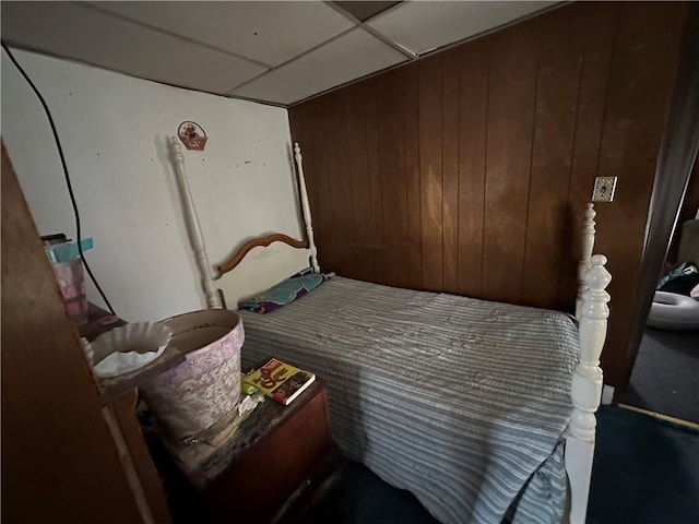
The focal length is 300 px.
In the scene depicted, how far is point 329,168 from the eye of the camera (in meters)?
2.36

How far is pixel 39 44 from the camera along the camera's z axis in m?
1.19

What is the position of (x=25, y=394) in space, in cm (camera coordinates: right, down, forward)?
(-40, 17, 37)

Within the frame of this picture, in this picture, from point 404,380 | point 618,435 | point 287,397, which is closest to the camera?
point 287,397

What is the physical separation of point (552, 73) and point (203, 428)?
2.09 metres

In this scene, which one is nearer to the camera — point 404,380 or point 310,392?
point 310,392

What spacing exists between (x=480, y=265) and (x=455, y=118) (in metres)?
0.92

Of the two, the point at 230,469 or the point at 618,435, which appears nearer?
the point at 230,469

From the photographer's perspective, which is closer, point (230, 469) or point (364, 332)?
point (230, 469)

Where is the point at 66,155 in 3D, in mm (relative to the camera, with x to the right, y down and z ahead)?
(-1286, -483, 1362)

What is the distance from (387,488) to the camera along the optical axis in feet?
4.34

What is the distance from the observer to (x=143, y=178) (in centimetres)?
162

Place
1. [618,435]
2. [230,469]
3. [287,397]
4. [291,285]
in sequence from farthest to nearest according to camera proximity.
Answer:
[291,285], [618,435], [287,397], [230,469]

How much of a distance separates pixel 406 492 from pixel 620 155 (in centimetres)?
183

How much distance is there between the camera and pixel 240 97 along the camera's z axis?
2.02 metres

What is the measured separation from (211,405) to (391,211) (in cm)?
172

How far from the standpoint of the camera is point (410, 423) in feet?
3.74

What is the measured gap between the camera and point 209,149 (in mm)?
1891

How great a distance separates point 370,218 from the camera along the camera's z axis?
2301 millimetres

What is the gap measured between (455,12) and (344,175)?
1183 mm

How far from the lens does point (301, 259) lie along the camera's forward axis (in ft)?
8.39

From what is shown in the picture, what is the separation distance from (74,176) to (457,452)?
78.2 inches

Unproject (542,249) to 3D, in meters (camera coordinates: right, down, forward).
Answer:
(1.11, -0.07, 1.72)
